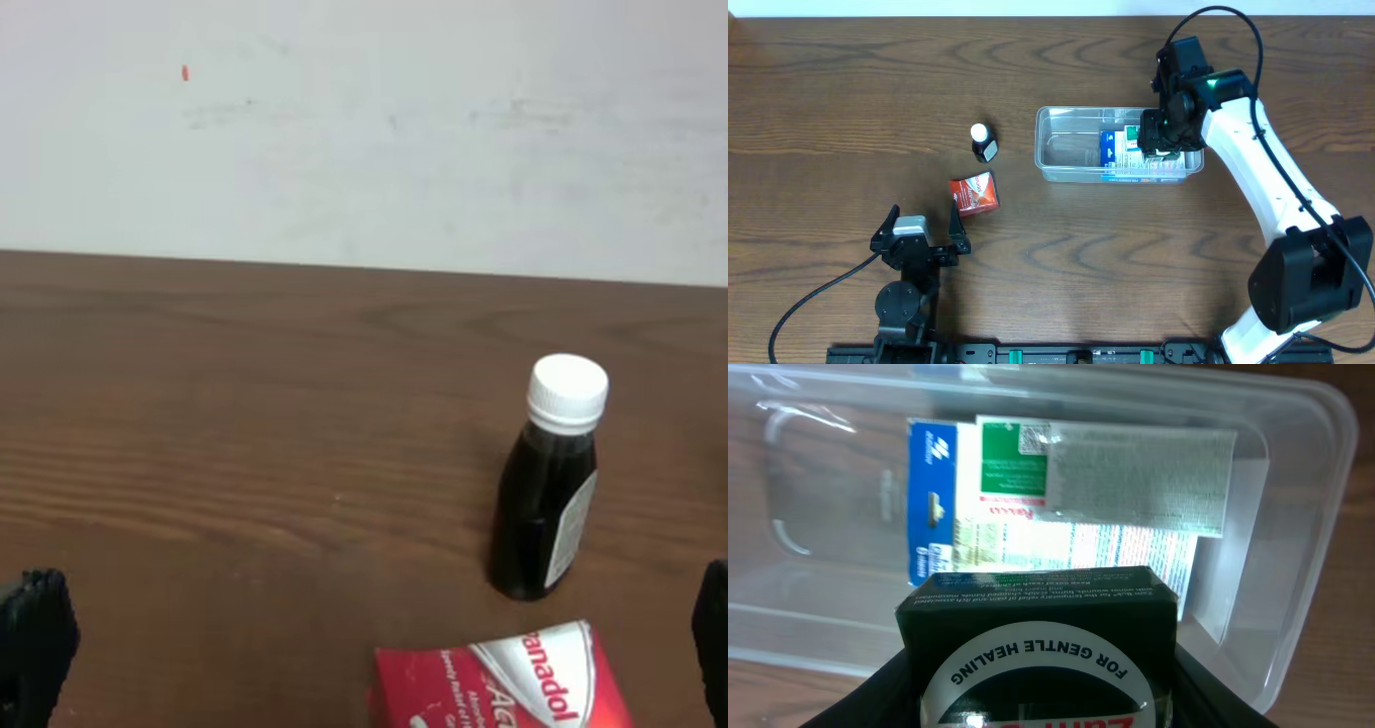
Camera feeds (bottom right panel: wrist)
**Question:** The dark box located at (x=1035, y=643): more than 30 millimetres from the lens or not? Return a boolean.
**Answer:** True

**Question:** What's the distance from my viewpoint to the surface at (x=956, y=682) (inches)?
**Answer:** Estimated at 2.9 inches.

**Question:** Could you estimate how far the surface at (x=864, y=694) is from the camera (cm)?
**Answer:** I'd say 6.1 centimetres.

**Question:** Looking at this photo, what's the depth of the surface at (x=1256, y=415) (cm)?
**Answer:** I'd say 19.5 centimetres.

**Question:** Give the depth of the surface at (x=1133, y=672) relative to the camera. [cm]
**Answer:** 7.3 centimetres from the camera.

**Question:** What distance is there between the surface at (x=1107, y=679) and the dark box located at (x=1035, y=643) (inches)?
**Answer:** Just about 0.7 inches.

